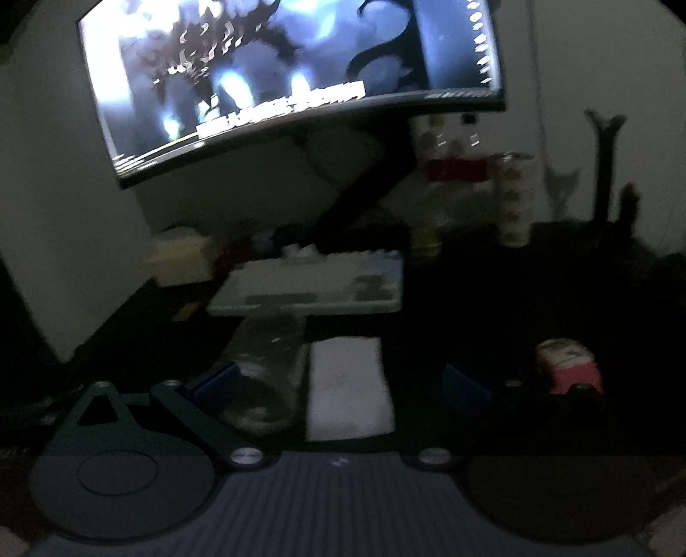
- Looking at this photo, is the surface at x=448, y=33 or the surface at x=85, y=193 farther from where the picture was taken? Reply in plain English.
- The surface at x=85, y=193 is farther.
- How far into the scene is the surface at x=263, y=366, counting from the camera? Reply in plain English.
- Roughly 298 mm from the viewpoint.
- Range to the surface at x=308, y=152? Reply in plain English.
- Looks like 653 mm.
